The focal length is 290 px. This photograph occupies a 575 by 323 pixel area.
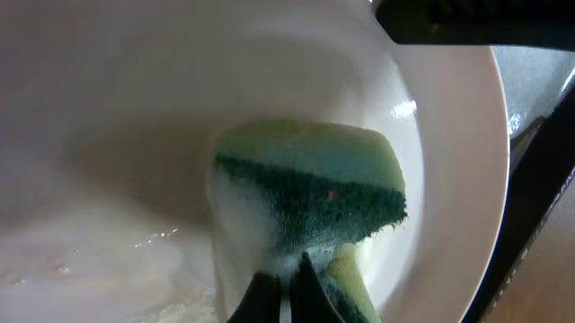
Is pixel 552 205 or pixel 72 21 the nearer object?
pixel 72 21

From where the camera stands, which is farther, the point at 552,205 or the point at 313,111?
the point at 552,205

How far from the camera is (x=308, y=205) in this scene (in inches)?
2.93

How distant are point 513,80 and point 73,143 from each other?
16.5cm

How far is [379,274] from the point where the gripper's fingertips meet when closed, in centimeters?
5.3

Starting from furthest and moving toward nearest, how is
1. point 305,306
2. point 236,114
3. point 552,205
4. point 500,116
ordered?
point 552,205, point 500,116, point 236,114, point 305,306

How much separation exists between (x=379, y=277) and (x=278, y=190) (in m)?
0.079

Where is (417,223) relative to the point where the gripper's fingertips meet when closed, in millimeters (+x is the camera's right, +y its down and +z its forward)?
(58, -7, 32)

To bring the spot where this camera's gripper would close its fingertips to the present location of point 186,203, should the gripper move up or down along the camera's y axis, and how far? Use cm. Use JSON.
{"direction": "up", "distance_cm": 2.2}

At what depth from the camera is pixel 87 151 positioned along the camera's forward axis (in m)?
0.075

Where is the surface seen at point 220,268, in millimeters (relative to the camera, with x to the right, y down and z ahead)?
(-22, 35, 95)

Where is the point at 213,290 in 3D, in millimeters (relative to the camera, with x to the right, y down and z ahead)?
(-25, 43, 97)

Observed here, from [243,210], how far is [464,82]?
10.0 cm

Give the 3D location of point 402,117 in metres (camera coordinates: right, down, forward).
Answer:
(0.043, -0.017, 0.109)

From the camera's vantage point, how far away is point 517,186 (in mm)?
142

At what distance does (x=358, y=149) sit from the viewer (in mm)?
85

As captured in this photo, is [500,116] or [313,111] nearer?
[313,111]

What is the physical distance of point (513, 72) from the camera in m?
0.124

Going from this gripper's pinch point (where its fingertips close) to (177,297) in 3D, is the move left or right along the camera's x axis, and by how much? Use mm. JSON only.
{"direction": "left", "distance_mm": 35}

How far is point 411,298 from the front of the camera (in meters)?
0.134

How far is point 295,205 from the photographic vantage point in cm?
7.4

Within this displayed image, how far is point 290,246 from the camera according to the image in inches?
3.01

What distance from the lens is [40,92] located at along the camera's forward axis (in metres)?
0.070

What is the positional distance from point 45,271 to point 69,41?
6.2 centimetres

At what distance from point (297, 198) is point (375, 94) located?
5.1 cm

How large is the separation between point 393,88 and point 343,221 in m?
0.055

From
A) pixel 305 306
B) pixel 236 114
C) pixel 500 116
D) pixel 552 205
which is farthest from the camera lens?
pixel 552 205
